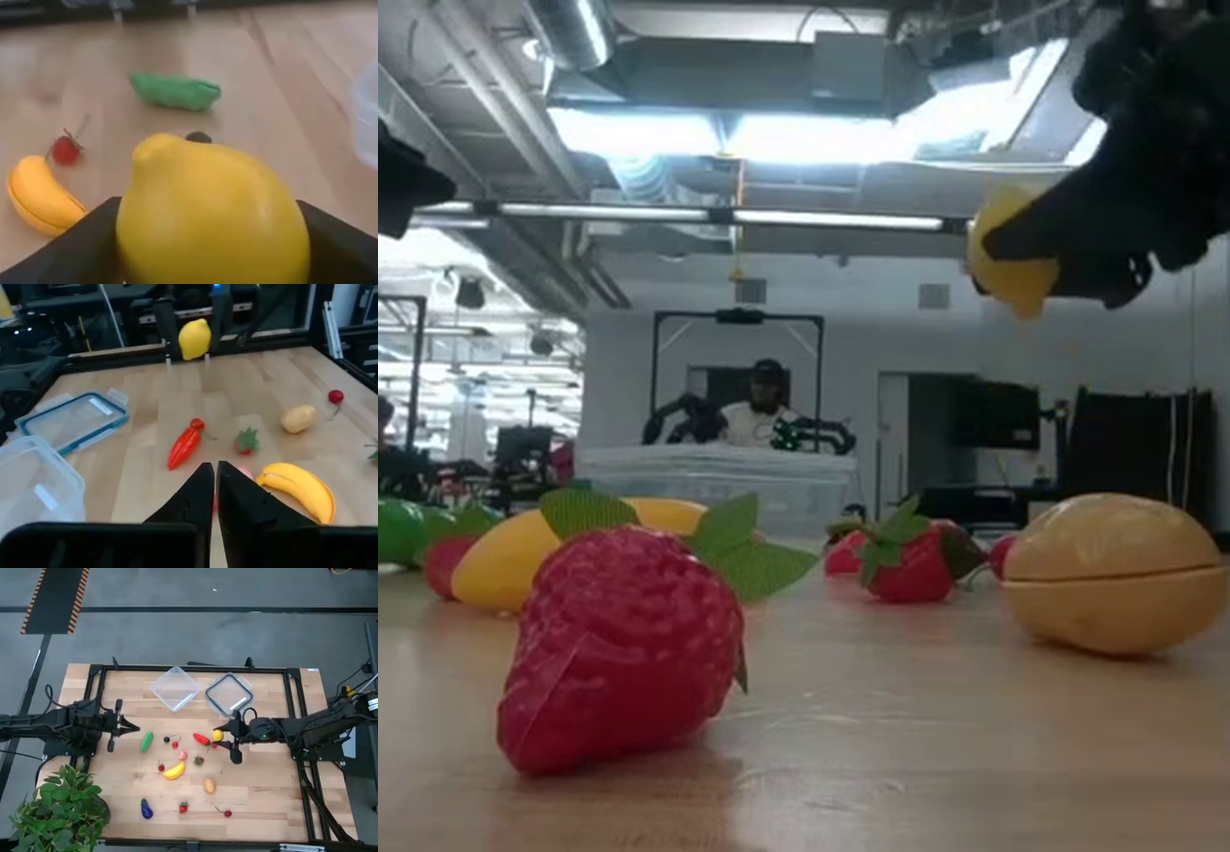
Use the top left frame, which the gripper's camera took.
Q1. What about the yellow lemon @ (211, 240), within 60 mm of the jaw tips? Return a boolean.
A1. true

